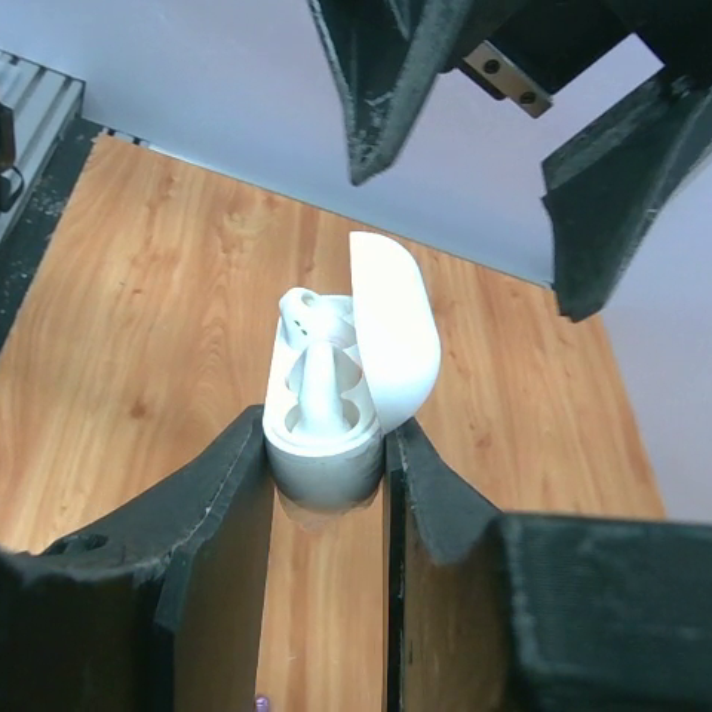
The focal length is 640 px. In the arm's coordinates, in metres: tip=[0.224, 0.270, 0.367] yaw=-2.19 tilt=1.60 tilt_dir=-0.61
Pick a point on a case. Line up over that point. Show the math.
Case: pixel (324, 445)
Going straight down, the gripper lands at: (319, 429)
Error right in the picture ≈ -0.010 m
Error up in the picture ≈ -0.022 m
Picture right, in the arm's axes = (cos(yaw), sin(yaw)) = (cos(-2.19), sin(-2.19)) = (-0.580, -0.814)
Picture up, in the arm's axes = (-sin(yaw), cos(yaw)) = (0.814, -0.580)
Move = error right × picture right + error up × picture up = -0.010 × (-0.580, -0.814) + (-0.022) × (0.814, -0.580) = (-0.012, 0.021) m
Goal = tip + move = (0.224, 0.270) + (-0.012, 0.021) = (0.212, 0.291) m
Length of the move = √((-0.012)² + 0.021²) = 0.024 m
Lined up before moving (within 0.02 m)? 0.024 ≥ 0.02, so no
